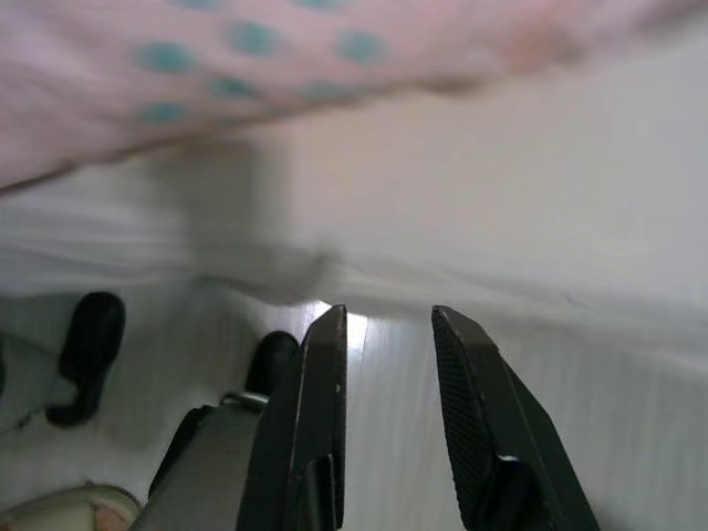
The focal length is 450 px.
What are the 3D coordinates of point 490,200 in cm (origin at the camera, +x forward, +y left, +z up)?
(24.9, -7.6, 3.1)

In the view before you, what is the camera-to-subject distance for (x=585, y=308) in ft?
0.934

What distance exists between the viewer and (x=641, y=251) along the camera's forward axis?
0.273m

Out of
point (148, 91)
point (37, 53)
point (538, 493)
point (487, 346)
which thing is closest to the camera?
point (538, 493)

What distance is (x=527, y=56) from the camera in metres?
0.210

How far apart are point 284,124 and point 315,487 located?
0.185 metres

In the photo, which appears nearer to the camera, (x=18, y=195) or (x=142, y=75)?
(x=142, y=75)

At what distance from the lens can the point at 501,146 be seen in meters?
0.250

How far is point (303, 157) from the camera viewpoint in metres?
0.226

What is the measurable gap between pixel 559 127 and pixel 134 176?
233mm

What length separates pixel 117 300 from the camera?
2.604 feet

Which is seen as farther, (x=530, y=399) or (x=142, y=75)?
(x=142, y=75)

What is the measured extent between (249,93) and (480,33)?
0.320 ft

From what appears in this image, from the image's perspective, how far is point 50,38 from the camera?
13.5 centimetres

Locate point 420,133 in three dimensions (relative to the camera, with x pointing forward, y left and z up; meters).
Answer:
(0.239, -0.036, 0.065)

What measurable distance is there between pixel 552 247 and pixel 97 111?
235 millimetres

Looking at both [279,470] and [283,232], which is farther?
[283,232]

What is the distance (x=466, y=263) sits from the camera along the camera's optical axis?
25.1 centimetres

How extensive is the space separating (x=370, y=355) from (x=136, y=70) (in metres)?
0.757

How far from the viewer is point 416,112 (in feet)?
0.780

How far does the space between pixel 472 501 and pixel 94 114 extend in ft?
0.554

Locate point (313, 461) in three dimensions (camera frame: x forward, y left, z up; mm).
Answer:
(67, 6, -31)

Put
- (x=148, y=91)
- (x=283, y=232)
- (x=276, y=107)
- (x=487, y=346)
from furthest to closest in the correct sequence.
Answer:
(x=283, y=232) → (x=276, y=107) → (x=148, y=91) → (x=487, y=346)
